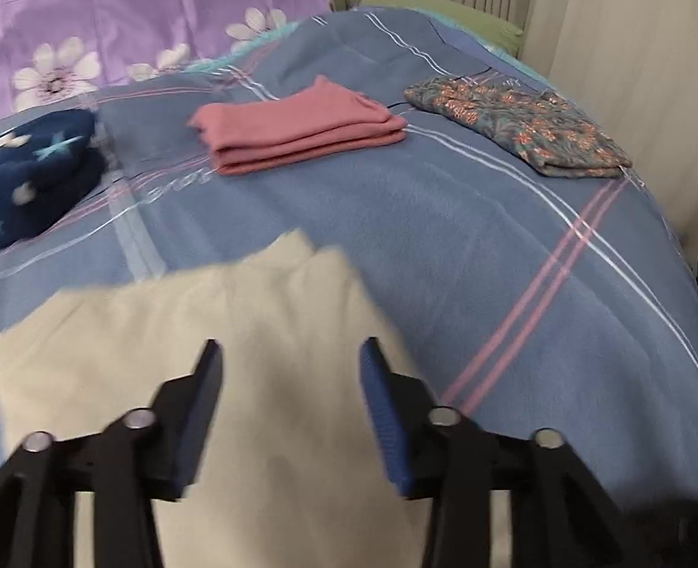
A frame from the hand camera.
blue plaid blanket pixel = 478,255
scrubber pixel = not in the image
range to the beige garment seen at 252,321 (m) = 0.197
